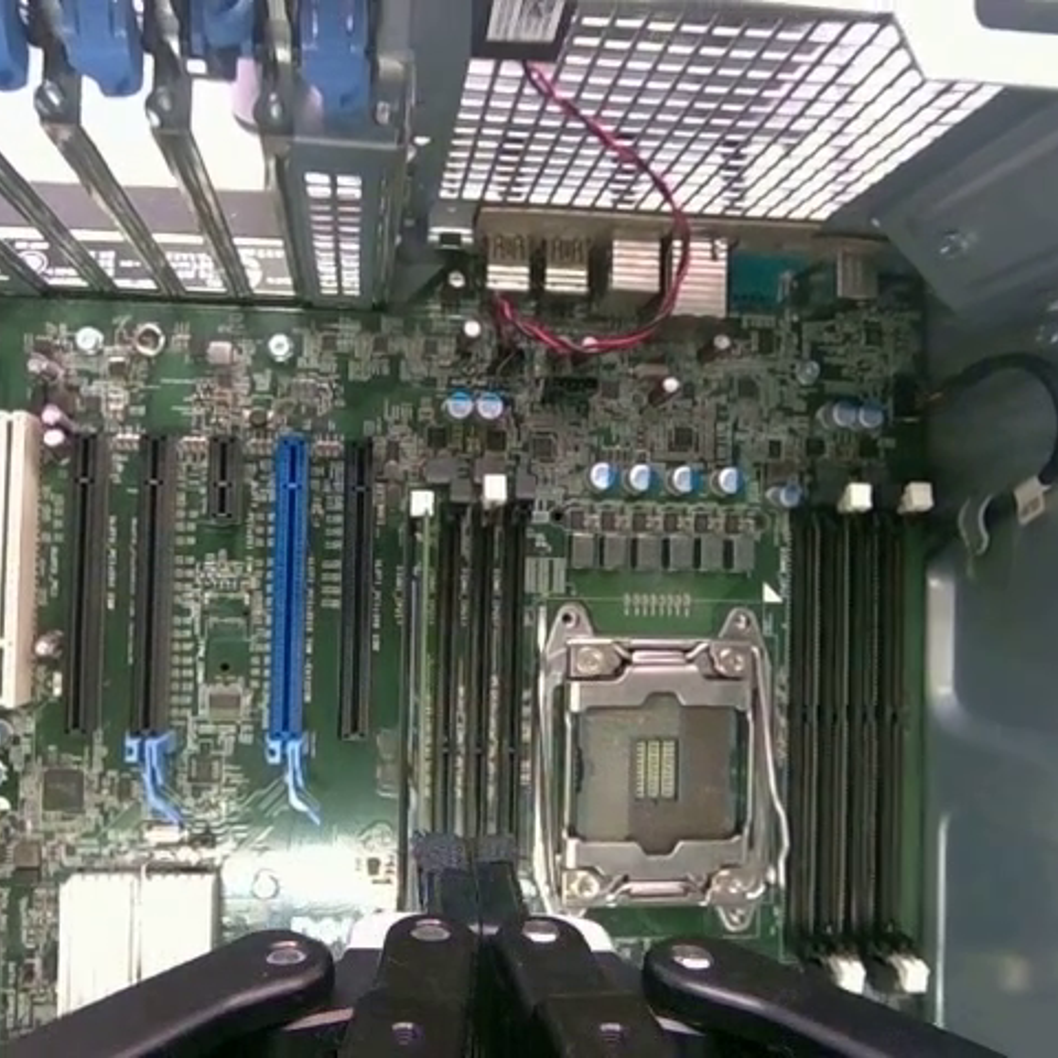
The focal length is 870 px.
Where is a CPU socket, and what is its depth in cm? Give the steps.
Pixel: (657, 803)
Opposite edges: (658, 902), (665, 640)
Size in pixels = √((665 - 658)² + (902 - 640)²) = 262 px
Physical size ≈ 8.3 cm
Distance from the camera = focal length · physical size / size in pixels = 870 · 8.3 / 262 = 27.6 cm
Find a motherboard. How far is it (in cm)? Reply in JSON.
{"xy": [300, 596], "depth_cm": 26.5}
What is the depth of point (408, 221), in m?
0.253
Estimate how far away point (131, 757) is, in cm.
25.0
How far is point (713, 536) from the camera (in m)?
0.276
